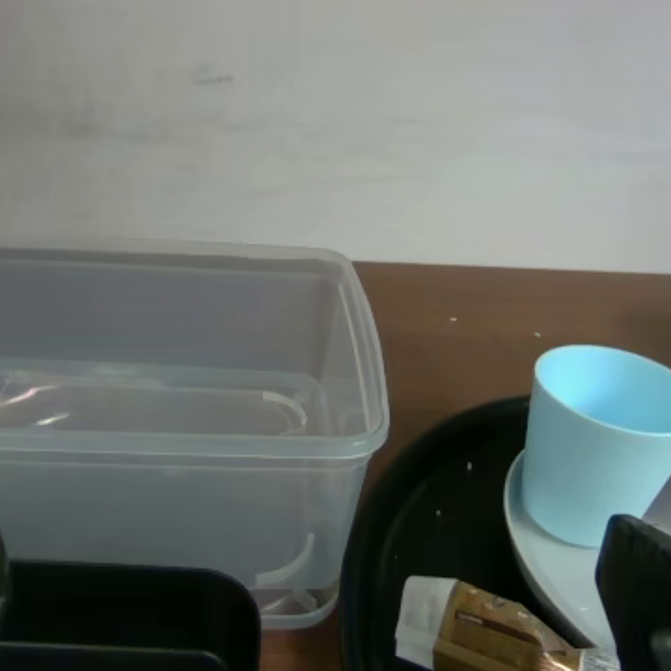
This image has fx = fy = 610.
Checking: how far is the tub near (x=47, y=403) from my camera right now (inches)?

About 15.5 in from the camera.

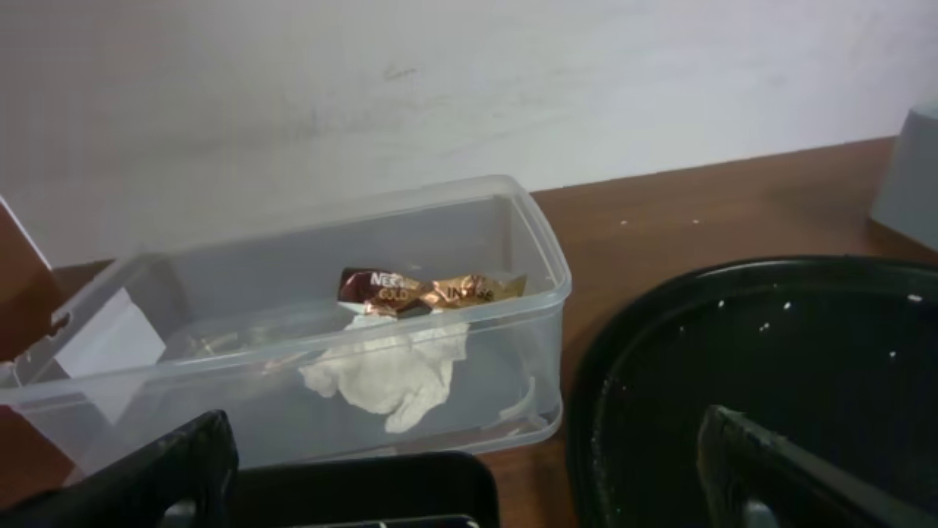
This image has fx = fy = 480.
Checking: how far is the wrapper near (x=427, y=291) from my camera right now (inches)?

About 15.6 in from the camera.

